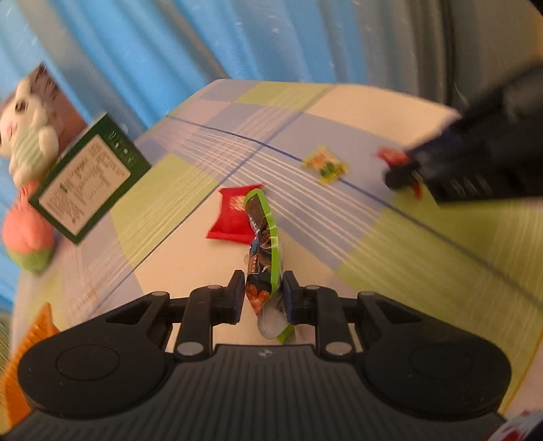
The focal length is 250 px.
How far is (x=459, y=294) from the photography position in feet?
0.42

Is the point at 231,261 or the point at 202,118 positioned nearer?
the point at 231,261

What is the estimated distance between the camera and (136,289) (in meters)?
0.24

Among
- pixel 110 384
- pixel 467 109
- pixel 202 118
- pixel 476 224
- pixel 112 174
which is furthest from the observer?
pixel 202 118

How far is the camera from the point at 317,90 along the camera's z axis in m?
0.35

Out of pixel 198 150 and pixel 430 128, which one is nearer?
pixel 430 128

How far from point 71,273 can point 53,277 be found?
80 millimetres

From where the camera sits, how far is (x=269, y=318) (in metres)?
0.13

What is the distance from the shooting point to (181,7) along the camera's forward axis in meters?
0.47

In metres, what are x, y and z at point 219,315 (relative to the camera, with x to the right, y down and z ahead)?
(-0.018, 0.041, 0.095)

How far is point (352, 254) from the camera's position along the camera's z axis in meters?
0.18

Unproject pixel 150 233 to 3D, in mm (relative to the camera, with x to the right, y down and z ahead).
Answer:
(-140, 23, 288)

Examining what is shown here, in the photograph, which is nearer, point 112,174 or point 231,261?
point 231,261

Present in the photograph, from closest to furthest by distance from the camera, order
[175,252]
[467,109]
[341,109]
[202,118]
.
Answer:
[467,109], [175,252], [341,109], [202,118]

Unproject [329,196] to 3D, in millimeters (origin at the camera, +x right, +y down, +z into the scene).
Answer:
(58, -17, 222)

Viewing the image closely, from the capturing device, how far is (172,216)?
29.2 cm

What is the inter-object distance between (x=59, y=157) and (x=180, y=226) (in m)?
0.27

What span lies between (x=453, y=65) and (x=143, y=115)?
127.5 centimetres

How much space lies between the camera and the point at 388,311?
0.266ft

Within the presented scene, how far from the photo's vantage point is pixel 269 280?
14.0cm

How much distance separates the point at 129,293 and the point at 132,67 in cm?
63.7

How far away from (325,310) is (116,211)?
38.4 centimetres

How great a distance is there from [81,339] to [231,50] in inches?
30.49
